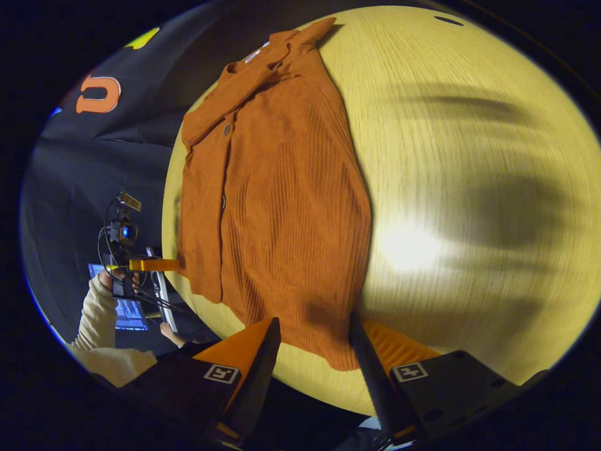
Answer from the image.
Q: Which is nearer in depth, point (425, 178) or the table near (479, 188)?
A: the table near (479, 188)
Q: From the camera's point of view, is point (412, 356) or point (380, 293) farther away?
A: point (380, 293)
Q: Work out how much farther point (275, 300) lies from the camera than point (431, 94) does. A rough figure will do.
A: 8 cm
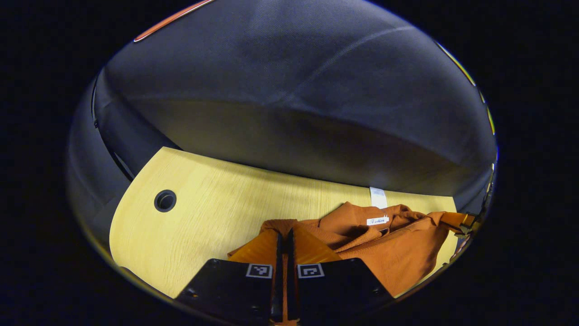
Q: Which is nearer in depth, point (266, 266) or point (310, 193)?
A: point (266, 266)
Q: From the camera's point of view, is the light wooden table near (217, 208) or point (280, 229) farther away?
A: the light wooden table near (217, 208)
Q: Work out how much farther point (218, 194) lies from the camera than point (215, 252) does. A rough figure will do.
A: 6 cm
